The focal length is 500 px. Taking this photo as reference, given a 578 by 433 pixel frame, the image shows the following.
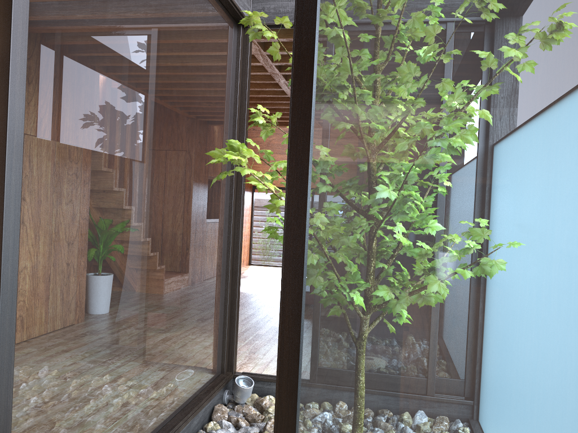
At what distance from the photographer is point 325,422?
109 centimetres

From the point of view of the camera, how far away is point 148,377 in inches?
87.8

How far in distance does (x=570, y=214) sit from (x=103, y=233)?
1499mm

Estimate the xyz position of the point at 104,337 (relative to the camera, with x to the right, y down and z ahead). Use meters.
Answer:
(-0.72, 0.44, 1.87)

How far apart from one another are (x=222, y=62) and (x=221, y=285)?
1.36 meters

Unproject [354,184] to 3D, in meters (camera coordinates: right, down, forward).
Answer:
(0.12, -0.07, 1.07)

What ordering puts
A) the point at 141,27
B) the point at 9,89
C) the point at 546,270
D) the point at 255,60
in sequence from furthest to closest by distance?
the point at 255,60, the point at 141,27, the point at 9,89, the point at 546,270

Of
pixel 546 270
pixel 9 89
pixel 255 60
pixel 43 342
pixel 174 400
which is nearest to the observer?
pixel 546 270

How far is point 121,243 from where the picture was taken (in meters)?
1.94

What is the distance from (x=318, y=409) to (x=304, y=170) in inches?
20.5

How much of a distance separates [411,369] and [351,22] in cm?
75

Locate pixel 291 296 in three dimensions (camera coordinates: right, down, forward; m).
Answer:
(-0.01, 0.17, 1.08)

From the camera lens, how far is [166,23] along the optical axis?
2.23 metres

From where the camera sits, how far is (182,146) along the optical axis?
2.46m

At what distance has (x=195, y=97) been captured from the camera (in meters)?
2.59

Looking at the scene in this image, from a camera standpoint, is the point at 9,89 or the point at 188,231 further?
the point at 188,231

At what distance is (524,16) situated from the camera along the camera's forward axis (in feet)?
3.31

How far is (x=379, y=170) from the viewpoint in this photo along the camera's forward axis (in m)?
1.06

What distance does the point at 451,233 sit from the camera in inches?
40.8

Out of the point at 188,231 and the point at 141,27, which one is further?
the point at 188,231

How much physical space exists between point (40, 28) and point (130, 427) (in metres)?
1.56

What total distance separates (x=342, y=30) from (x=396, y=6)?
121 mm

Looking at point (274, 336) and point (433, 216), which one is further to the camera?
point (274, 336)
